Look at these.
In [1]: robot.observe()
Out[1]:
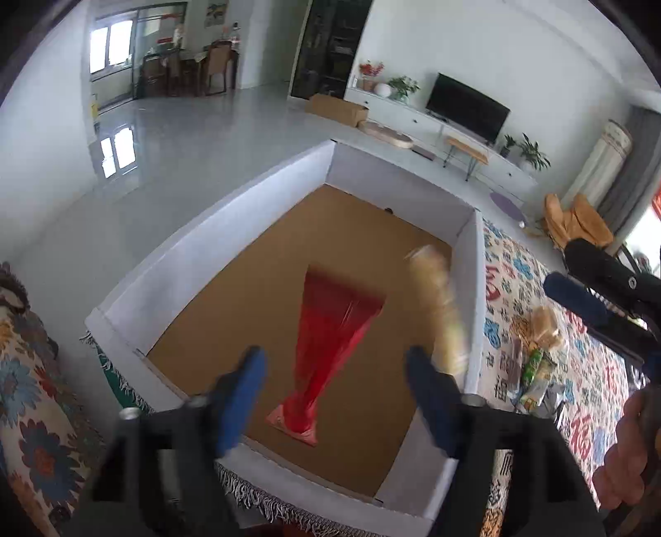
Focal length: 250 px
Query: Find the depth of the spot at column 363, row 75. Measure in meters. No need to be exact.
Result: 2.2
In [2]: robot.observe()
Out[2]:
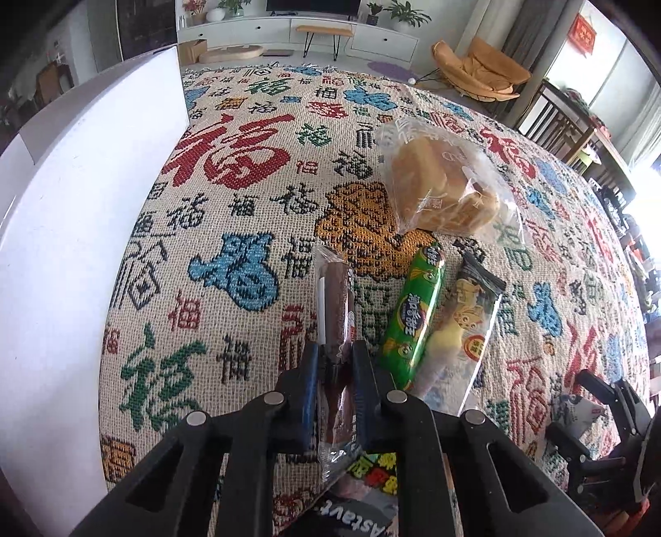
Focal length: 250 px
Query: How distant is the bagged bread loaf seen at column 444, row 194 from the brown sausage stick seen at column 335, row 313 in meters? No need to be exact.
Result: 0.1
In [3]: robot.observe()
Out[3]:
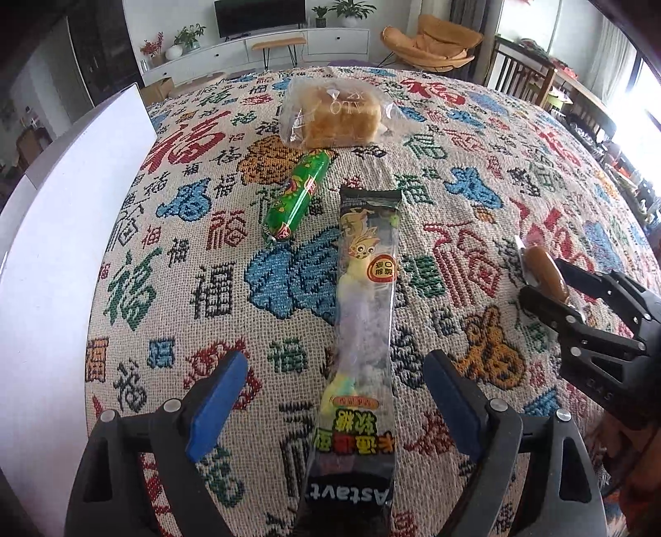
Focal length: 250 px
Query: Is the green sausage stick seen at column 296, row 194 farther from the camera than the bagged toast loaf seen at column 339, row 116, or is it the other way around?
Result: bagged toast loaf
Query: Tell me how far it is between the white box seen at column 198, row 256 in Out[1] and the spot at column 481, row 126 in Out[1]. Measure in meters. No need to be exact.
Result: 3.0
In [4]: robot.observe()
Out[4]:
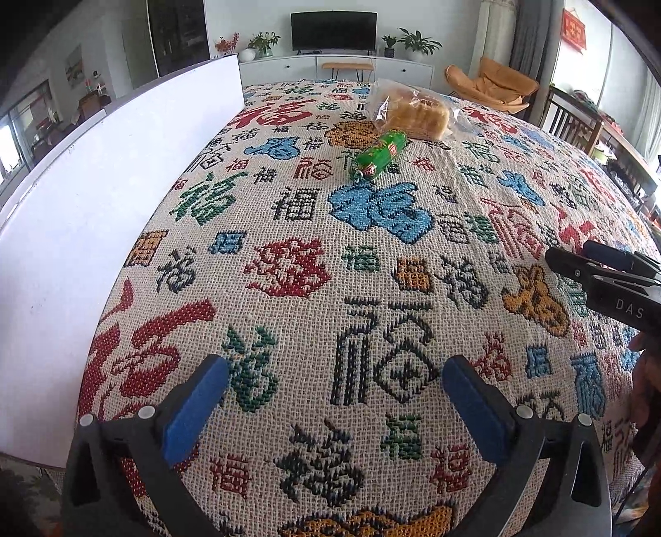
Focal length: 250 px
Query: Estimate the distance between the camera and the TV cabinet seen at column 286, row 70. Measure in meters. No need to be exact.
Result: 1.9
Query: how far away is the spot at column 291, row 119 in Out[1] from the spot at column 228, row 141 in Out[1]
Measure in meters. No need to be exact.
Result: 0.8
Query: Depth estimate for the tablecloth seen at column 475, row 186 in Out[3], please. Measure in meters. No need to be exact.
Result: 0.2
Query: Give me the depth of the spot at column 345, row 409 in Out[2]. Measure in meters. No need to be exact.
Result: 0.1
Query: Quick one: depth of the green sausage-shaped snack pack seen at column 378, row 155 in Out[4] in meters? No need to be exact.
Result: 0.2
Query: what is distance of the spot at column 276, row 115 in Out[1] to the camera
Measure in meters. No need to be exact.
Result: 2.2
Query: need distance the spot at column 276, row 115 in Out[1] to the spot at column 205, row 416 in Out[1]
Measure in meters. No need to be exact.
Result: 2.9
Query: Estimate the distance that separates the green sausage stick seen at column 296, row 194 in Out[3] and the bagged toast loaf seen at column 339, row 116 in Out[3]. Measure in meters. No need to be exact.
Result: 0.1
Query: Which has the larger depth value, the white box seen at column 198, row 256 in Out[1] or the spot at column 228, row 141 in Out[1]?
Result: spot at column 228, row 141 in Out[1]
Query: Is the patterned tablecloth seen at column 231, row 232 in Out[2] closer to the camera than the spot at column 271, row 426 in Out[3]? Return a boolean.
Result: false
